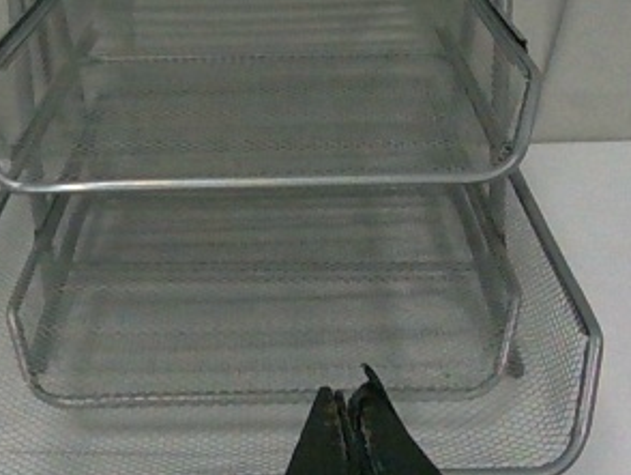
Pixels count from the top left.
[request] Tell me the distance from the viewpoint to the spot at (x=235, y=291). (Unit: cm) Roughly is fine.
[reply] About 57 centimetres
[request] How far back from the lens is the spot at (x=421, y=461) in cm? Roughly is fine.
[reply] About 8 centimetres
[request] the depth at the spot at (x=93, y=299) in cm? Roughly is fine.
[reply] About 55 centimetres
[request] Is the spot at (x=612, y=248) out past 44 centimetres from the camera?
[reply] Yes
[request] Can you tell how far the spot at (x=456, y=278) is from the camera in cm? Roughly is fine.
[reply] About 59 centimetres
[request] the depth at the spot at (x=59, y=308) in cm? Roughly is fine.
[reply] About 54 centimetres
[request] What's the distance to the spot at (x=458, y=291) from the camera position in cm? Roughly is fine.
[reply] About 57 centimetres
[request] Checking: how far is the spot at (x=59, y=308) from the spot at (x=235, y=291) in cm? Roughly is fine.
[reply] About 11 centimetres
